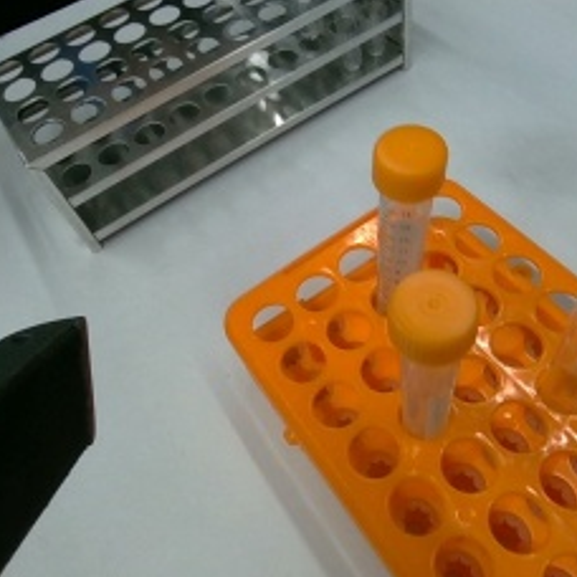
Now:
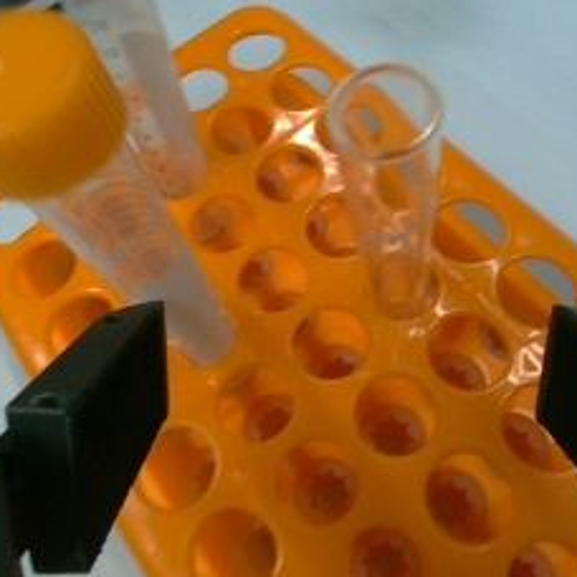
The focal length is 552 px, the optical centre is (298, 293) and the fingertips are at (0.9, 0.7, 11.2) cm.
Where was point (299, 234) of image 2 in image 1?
[484, 349]
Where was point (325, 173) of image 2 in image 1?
[500, 308]
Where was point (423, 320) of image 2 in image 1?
out of view
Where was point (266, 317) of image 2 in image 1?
[469, 407]
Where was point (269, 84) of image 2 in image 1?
[453, 236]
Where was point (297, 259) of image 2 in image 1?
[483, 366]
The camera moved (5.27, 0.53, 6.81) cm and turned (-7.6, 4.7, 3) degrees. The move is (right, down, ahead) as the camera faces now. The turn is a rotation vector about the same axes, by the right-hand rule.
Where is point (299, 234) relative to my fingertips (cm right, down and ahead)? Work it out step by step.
In image 1: (484, 349)
Lens distortion: small
Without the rotation = (484, 349) rotated by (7.6, -4.7, -3) degrees = (435, 267)
Disparity in x = 435 − 299 = 136 px
Pixels from centre = 435 − 298 = 137 px
Depth = (focal length × move right − pixels from centre × move ahead) / disparity = (552 × 5.27 − 137 × 6.81) / 136 = (2909.04 − 932.97) / 136 = 1976.07 / 136 = 14.5 cm
Right of the camera = (x − centre x) × depth / focal length = (299 − 298) × 14.5 / 552 = 0.0 cm
Down from the camera = (y − centre y) × depth / focal length = (234 − 293) × 14.5 / 552 = -1.5 cm
From the fingertips = (right, down, depth) − fingertips = (0.0, -1.5, 14.5) − (0.9, 0.7, 11.2) = (-0.9, -2.2, 3.3) cm
Between the fingers? no
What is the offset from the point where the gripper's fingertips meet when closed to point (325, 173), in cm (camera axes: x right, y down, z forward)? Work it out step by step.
In image 1: (500, 308)
Lens distortion: small
Without the rotation = (500, 308) rotated by (7.6, -4.7, -3) degrees = (450, 226)
Disparity in x = 450 − 325 = 125 px
Pixels from centre = 450 − 298 = 152 px
Depth = (focal length × move right − pixels from centre × move ahead) / disparity = (552 × 5.27 − 152 × 6.81) / 125 = (2909.04 − 1035.12) / 125 = 1873.92 / 125 = 15.0 cm
Right of the camera = (x − centre x) × depth / focal length = (325 − 298) × 15.0 / 552 = 0.7 cm
Down from the camera = (y − centre y) × depth / focal length = (173 − 293) × 15.0 / 552 = -3.3 cm
From the fingertips = (right, down, depth) − fingertips = (0.7, -3.3, 15.0) − (0.9, 0.7, 11.2) = (-0.2, -4.0, 3.8) cm
Between the fingers? no
